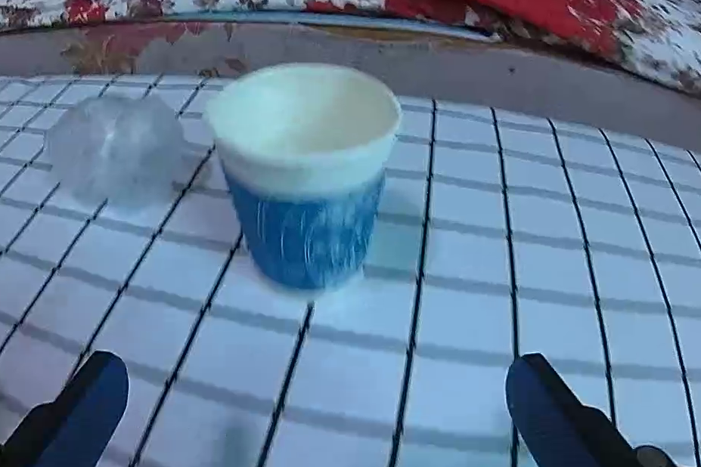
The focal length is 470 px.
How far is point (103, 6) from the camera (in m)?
0.401
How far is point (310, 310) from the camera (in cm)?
20.0
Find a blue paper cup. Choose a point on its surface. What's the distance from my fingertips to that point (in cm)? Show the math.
Where the fingertips would meet: at (317, 351), depth ≈ 12.9 cm
Blue paper cup: at (307, 164), depth ≈ 14.3 cm
Ahead = object depth - fingertip depth = 14.3 - 12.9 = 1.4 cm
Right of the fingertips ≈ -0.3 cm
Down from the fingertips ≈ -5.5 cm
Distance = √(ahead² + right² + down²) = √(1.4² + (-0.3)² + (-5.5)²) = 5.7 cm
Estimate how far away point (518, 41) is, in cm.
34.9
